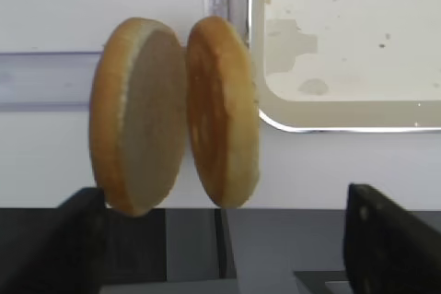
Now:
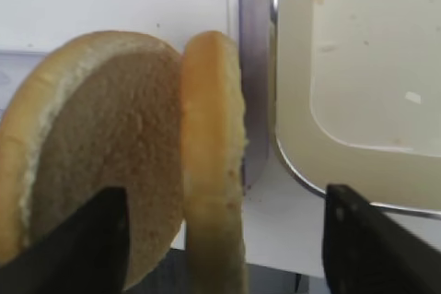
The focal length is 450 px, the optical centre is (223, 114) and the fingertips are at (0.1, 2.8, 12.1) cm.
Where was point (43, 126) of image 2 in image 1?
[130, 66]
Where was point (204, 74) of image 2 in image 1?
[224, 34]
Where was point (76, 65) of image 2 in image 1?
[139, 33]
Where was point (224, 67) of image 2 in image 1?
[233, 32]
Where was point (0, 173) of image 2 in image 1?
[106, 96]
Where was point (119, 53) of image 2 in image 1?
[156, 29]
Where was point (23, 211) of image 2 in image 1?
[119, 122]
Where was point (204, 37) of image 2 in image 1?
[211, 18]
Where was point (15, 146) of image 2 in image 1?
[114, 78]
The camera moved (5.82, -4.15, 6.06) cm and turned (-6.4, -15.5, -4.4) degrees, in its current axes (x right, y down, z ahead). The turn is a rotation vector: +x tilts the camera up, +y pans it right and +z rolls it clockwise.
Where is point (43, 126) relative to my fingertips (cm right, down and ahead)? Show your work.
In image 1: (130, 66)
Lens distortion: small
With the camera's turn undone = (130, 66) rotated by (6.4, 15.5, 4.4) degrees = (258, 13)
Parallax in x = 258 - 43 = 215 px
Pixels from centre = 258 - 223 = 35 px
Depth = (focal length * move right - pixels from centre * move ahead) / parallax = (450 * 5.82 - 35 * 6.06) / 215 = (2619 - 212.1) / 215 = 2406.9 / 215 = 11.2 cm
Right of the camera = (x - centre x) * depth / focal length = (43 - 223) * 11.2 / 450 = -4.5 cm
Down from the camera = (y - centre y) * depth / focal length = (126 - 114) * 11.2 / 450 = 0.3 cm
From the fingertips = (right, down, depth) - fingertips = (-4.5, 0.3, 11.2) - (0.1, 2.8, 12.1) = (-4.6, -2.5, -0.9) cm
Between the fingers? no
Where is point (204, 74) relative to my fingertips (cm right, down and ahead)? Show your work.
In image 1: (224, 34)
Lens distortion: small
With the camera's turn undone = (224, 34) rotated by (6.4, 15.5, 4.4) degrees = (359, -19)
Parallax in x = 359 - 204 = 155 px
Pixels from centre = 359 - 223 = 136 px
Depth = (focal length * move right - pixels from centre * move ahead) / parallax = (450 * 5.82 - 136 * 6.06) / 155 = (2619 - 824.16) / 155 = 1794.84 / 155 = 11.6 cm
Right of the camera = (x - centre x) * depth / focal length = (204 - 223) * 11.6 / 450 = -0.5 cm
Down from the camera = (y - centre y) * depth / focal length = (74 - 114) * 11.6 / 450 = -1.0 cm
From the fingertips = (right, down, depth) - fingertips = (-0.5, -1.0, 11.6) - (0.1, 2.8, 12.1) = (-0.6, -3.8, -0.5) cm
Between the fingers? no
